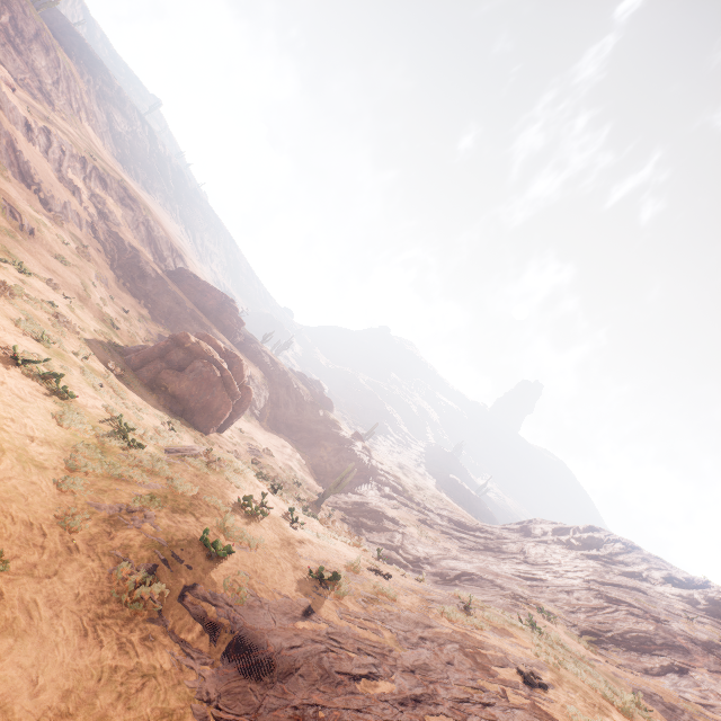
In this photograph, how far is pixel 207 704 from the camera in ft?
16.7

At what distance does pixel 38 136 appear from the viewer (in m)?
37.6

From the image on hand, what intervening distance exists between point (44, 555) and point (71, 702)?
85.4 inches

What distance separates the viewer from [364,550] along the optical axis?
14938mm

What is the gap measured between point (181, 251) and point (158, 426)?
56.0 metres

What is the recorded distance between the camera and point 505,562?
34.5m

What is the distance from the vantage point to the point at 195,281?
51.2m

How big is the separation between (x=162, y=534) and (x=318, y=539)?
652 centimetres

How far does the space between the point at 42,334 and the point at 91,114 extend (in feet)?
233

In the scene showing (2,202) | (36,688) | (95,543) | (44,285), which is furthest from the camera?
(2,202)

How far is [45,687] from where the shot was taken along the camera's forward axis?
13.2 ft

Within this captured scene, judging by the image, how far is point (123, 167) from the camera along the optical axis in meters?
66.4

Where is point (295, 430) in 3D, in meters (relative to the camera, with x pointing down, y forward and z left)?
(10.39, 53.22, 9.56)

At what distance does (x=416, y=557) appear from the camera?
98.8 ft

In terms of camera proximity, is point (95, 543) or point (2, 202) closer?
point (95, 543)

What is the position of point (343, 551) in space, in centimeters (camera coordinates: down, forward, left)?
(653, 1232, 60)

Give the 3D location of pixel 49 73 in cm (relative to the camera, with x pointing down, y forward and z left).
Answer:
(-3927, 4938, 4266)

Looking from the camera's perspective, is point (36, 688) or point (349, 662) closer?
point (36, 688)

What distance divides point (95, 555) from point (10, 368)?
6.24 metres

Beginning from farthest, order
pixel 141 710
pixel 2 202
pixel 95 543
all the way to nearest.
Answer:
pixel 2 202, pixel 95 543, pixel 141 710

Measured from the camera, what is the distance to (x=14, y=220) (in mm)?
24016

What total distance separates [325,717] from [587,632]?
69.7ft
